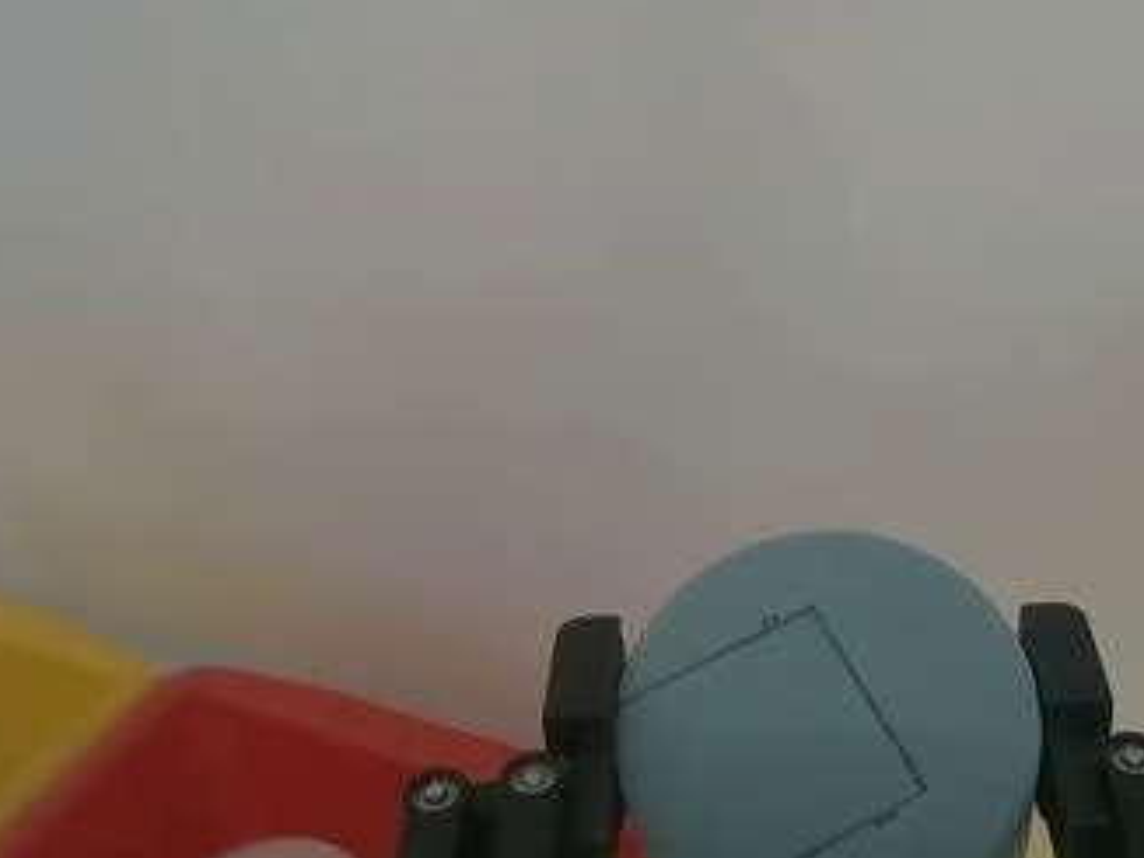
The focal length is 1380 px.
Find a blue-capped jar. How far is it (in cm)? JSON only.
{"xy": [813, 740], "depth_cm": 14.9}
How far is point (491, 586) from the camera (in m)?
0.49
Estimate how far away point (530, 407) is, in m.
0.43
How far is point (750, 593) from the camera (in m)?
0.16
